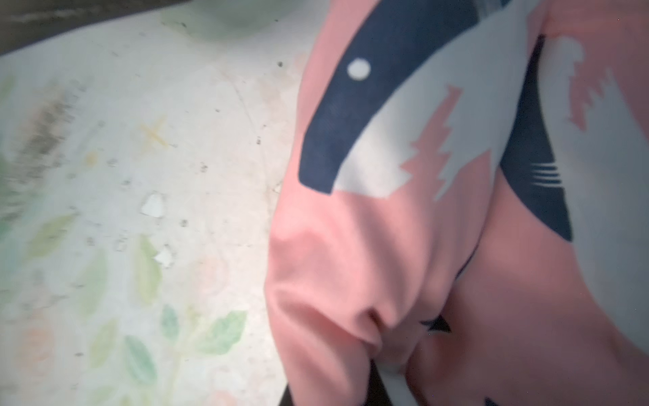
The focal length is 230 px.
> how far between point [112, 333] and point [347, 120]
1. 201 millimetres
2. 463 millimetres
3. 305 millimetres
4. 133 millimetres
1
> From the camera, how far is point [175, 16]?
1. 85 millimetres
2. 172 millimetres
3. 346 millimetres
2
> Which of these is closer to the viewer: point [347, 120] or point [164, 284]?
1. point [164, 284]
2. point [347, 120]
2
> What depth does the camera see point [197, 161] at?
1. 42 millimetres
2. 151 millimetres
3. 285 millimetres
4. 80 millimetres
2
